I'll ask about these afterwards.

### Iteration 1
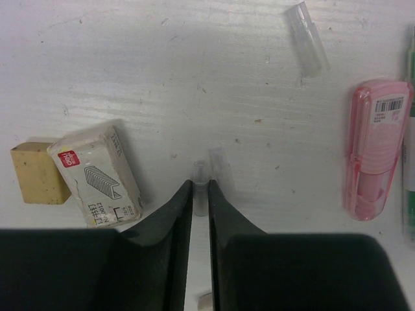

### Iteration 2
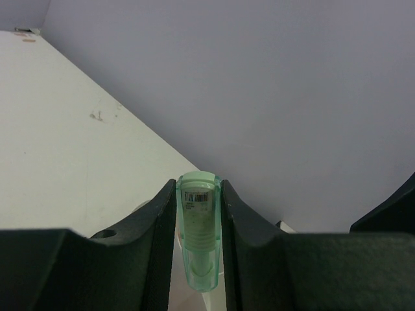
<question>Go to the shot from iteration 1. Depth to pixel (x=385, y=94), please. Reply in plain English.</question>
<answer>Close to 12.0 centimetres.</answer>
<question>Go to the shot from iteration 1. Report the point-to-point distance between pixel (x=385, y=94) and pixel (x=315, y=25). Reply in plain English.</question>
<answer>I'd say 4.7 centimetres.</answer>
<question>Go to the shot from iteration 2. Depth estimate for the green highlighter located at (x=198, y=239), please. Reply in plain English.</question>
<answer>About 14.9 centimetres.</answer>
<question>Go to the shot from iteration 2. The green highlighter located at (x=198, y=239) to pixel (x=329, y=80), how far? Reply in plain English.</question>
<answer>Close to 44.5 centimetres.</answer>
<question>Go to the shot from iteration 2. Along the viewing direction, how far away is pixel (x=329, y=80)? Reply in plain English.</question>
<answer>47.5 centimetres from the camera.</answer>
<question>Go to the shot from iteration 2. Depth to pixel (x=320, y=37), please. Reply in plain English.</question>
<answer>The depth is 45.6 centimetres.</answer>
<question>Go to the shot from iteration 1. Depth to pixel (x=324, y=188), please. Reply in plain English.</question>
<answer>Around 15.6 centimetres.</answer>
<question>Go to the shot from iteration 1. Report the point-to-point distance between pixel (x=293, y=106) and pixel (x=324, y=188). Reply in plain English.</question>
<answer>That's roughly 5.8 centimetres.</answer>
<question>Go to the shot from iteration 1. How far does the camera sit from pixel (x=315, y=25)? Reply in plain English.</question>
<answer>Depth: 11.9 centimetres.</answer>
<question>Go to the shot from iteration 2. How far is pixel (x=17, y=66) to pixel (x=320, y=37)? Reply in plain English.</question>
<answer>It's about 54.3 centimetres.</answer>
